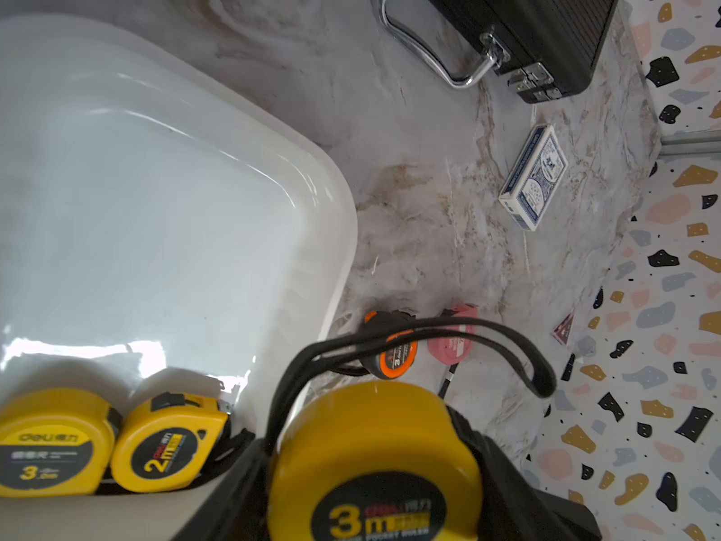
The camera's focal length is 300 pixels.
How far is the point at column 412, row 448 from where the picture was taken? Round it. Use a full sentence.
The point at column 412, row 448 has a depth from the camera of 7 centimetres.
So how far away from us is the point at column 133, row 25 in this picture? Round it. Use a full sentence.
The estimated depth of the point at column 133, row 25 from the camera is 17 centimetres.
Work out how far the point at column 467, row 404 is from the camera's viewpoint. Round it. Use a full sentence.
Measured from the camera, the point at column 467, row 404 is 40 centimetres away.
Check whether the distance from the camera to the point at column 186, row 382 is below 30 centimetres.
yes
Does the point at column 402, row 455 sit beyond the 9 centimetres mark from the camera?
no
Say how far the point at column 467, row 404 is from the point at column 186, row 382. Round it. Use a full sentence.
The vector from the point at column 467, row 404 to the point at column 186, row 382 has a length of 34 centimetres.
